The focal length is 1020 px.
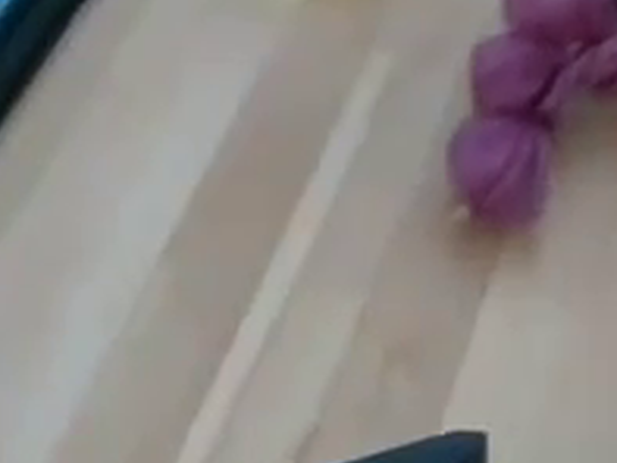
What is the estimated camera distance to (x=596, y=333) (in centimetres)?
41.8

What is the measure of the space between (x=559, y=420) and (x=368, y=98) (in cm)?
19.0

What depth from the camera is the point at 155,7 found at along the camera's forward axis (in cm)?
55.1

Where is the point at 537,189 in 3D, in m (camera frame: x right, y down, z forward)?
(0.097, -0.018, 0.425)

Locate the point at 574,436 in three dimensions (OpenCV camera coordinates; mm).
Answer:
(107, 83, 394)

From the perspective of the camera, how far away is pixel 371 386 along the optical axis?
41.8 cm

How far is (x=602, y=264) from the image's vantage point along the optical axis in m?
0.44

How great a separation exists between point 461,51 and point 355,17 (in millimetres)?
59

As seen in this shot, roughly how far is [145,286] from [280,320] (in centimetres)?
6.1

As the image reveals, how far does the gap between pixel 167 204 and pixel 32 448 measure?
0.401 feet

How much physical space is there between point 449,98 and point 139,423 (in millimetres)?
211

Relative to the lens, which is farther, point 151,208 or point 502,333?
point 151,208

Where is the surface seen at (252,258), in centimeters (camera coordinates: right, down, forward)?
(-2.2, 1.2, 46.0)

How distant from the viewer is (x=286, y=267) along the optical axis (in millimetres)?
455

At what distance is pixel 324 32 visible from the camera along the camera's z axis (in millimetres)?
531

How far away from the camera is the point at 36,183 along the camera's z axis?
495 mm

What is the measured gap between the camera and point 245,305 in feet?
1.47

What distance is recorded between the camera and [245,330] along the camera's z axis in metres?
0.44

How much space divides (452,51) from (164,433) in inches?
9.28
